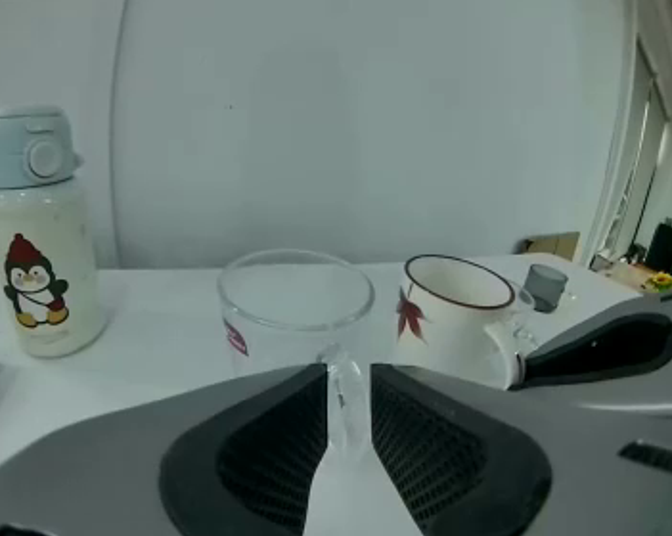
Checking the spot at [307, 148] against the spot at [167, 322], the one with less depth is the spot at [167, 322].
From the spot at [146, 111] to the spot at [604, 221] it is 196.6 centimetres.
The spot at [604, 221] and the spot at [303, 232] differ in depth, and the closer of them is the spot at [303, 232].
